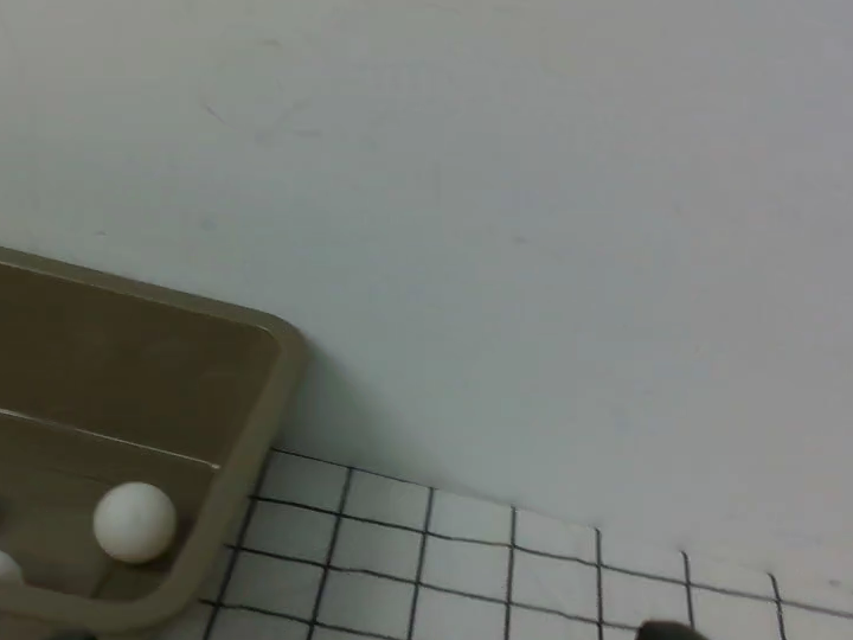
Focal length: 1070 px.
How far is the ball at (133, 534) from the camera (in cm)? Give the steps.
True size ≈ 3.9 cm
Endpoints: (133, 482), (133, 563)
Size in pixels = 563 - 482 = 81 px
Distance = focal length · true size / size in pixels = 1070 · 3.9 / 81 = 51.5 cm
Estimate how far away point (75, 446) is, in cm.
60.1
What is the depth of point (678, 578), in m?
0.583
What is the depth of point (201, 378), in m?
0.575
